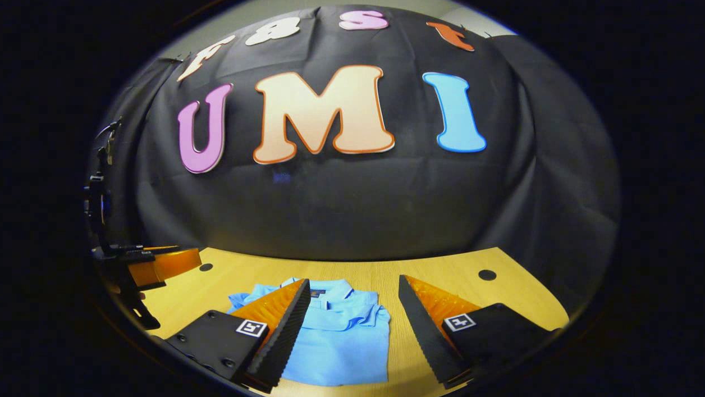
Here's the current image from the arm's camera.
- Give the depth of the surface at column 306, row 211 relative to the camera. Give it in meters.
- 0.442 metres.
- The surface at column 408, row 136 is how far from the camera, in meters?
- 0.400 metres.
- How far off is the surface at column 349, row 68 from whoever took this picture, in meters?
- 0.371 metres.
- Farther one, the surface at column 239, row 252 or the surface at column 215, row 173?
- The surface at column 239, row 252.
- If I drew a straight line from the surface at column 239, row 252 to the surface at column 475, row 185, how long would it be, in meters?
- 0.769 metres.
